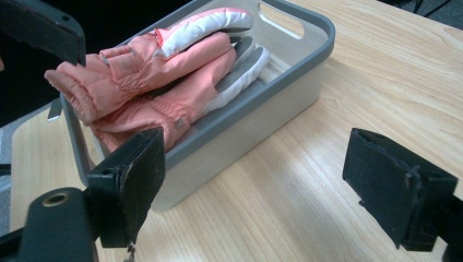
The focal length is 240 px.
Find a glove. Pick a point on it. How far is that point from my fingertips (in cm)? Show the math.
Where the fingertips would meet: pixel (249, 144), depth ≈ 11.2 cm
Glove: pixel (132, 68), depth ≈ 20.9 cm
Ahead = object depth - fingertip depth = 20.9 - 11.2 = 9.7 cm
Right of the fingertips ≈ -9.6 cm
Down from the fingertips ≈ -6.2 cm
Total distance = √(ahead² + right² + down²) = √(9.7² + (-9.6)² + (-6.2)²) = 15.0 cm
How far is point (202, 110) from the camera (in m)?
0.247
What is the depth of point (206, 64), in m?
0.244
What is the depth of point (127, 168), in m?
0.057
